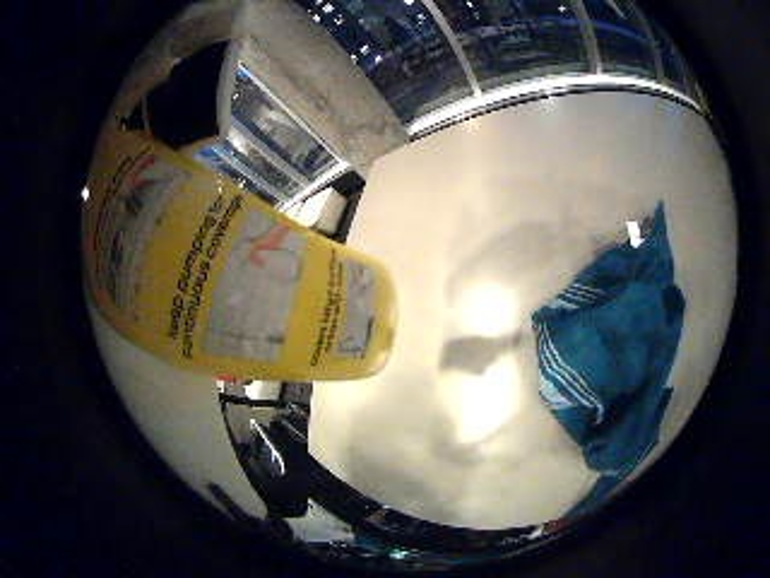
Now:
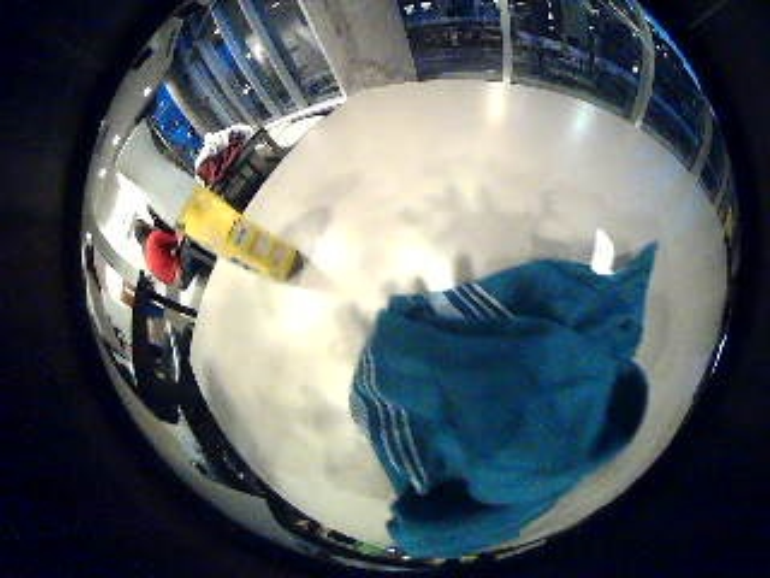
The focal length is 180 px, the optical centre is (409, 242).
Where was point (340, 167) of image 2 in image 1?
[421, 237]
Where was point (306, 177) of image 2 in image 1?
[390, 253]
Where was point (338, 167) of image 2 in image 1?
[419, 237]
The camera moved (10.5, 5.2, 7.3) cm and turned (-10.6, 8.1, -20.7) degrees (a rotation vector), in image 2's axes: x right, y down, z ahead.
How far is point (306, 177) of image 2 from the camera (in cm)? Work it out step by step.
Same point in image 1: (390, 253)
Lens distortion: too large to triangulate
Depth by eye ≈ 29.6 cm
